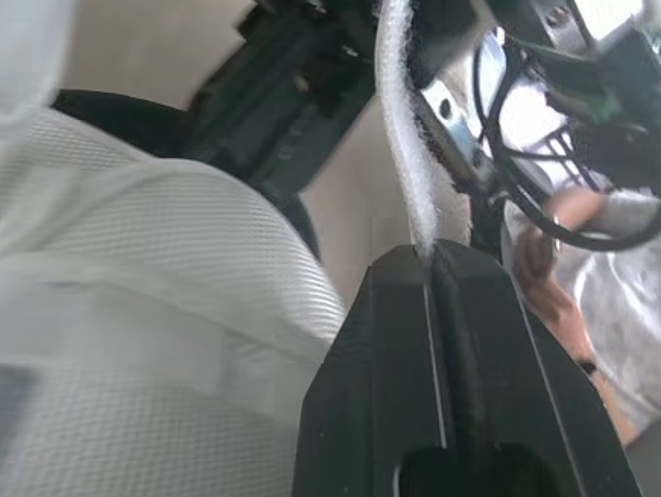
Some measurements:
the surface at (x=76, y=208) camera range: 10 cm
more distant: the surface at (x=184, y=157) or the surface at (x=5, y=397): the surface at (x=184, y=157)
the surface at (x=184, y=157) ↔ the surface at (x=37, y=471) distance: 9 cm
